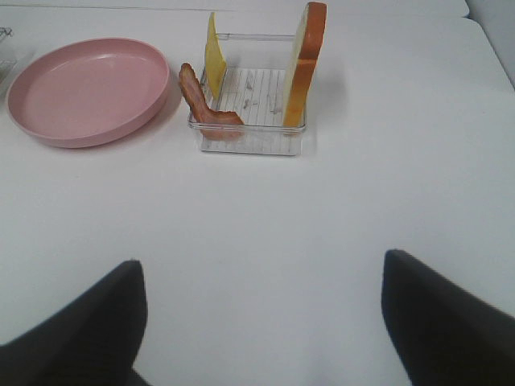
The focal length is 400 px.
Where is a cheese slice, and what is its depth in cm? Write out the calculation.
Pixel: (215, 62)
Opposite edges: (209, 18), (219, 95)
Size in pixels = sqrt((219 - 209)^2 + (95 - 18)^2) = 78 px
Real size: about 9.8 cm
Distance from the camera = focal length * real size / size in pixels = 400 * 9.8 / 78 = 50.3 cm
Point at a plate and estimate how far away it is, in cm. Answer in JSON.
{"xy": [92, 92], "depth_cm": 55.4}
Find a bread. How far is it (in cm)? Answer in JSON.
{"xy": [311, 26], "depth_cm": 41.7}
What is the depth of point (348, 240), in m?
0.402
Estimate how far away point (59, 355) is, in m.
0.072
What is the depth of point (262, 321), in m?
0.353
